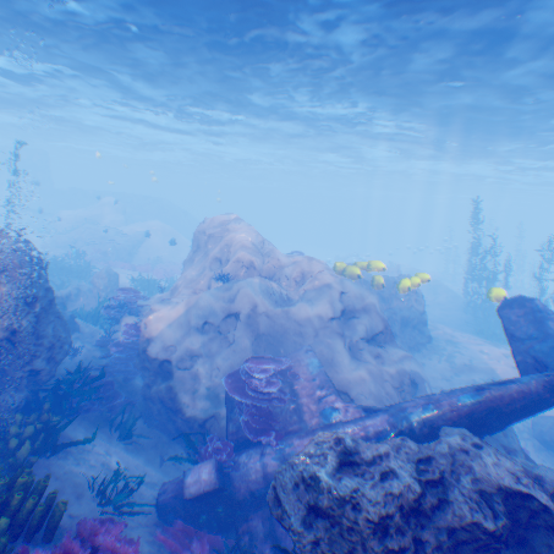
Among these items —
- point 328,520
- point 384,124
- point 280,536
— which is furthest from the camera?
point 384,124

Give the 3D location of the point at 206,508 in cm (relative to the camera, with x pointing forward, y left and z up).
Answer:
(848, 150, -466)

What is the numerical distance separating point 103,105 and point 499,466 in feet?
102

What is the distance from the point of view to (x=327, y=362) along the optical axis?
1111cm

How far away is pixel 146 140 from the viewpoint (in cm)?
4137

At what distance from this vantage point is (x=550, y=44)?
13.7 meters

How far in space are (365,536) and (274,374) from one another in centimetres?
432

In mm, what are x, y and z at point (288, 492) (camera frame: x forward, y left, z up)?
(6095, -124, -3077)

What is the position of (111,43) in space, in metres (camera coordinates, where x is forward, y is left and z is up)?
(15.94, 7.40, 10.46)

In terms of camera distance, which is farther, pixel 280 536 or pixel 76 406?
pixel 76 406

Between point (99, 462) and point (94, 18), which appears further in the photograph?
point (94, 18)

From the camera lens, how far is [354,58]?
15.9 metres

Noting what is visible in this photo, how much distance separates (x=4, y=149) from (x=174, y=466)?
53003mm

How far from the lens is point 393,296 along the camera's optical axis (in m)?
18.7

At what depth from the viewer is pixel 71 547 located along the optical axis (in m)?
5.61

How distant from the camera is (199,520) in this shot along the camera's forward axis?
27.9ft

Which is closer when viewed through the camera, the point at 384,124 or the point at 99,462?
the point at 99,462

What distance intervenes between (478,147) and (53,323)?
32429mm

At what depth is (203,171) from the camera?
7276 centimetres

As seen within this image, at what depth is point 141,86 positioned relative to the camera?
21.9m

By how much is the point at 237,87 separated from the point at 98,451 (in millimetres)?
18699

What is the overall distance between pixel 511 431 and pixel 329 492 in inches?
240

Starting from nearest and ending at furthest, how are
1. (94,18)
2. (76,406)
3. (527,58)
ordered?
(76,406), (94,18), (527,58)
